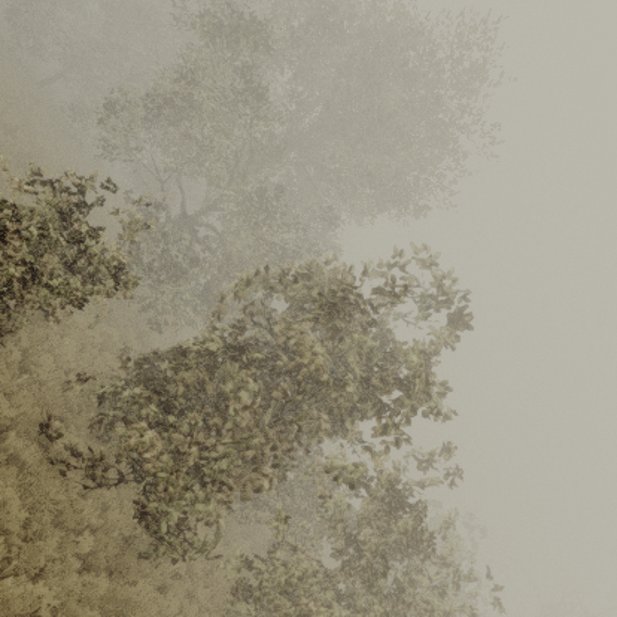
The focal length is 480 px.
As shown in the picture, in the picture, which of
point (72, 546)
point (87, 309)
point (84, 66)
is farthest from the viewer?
point (84, 66)

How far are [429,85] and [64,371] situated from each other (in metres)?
17.5

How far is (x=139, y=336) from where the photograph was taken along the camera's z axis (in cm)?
1767

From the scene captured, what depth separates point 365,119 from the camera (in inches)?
760

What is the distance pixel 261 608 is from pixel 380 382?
224 inches

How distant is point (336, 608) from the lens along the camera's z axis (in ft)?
25.8

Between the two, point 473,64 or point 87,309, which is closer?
point 87,309

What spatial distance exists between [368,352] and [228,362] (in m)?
2.41

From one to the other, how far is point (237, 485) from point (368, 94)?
17058 mm

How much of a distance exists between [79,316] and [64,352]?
8.84 feet

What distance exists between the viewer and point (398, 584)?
8825 mm

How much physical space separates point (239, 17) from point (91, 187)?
10365mm

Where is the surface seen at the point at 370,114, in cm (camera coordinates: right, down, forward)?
(226, -710, 1849)

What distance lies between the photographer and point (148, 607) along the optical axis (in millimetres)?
7703

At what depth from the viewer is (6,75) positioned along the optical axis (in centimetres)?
2682

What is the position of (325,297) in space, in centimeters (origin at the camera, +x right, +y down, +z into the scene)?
(23, -12, 670)

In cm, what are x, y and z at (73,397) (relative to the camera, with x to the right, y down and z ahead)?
(-522, 200, 1035)

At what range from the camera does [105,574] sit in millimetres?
7194

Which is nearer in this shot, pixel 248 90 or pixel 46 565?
pixel 46 565

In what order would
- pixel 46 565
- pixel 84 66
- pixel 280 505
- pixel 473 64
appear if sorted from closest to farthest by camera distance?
1. pixel 46 565
2. pixel 280 505
3. pixel 473 64
4. pixel 84 66

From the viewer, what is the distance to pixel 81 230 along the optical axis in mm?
6923

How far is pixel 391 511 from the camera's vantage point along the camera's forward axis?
902cm

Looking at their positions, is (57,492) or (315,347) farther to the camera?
(57,492)
